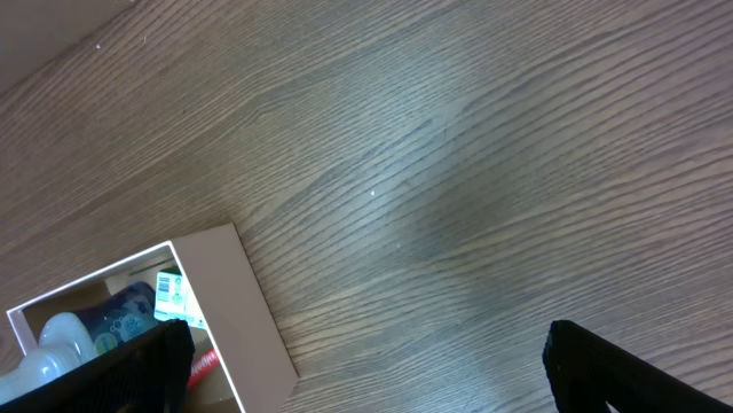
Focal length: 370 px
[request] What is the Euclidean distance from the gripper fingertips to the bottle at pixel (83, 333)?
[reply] ~35.4 cm
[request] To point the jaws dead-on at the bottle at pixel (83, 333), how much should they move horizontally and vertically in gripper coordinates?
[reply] left by 25.3 cm, down by 17.1 cm
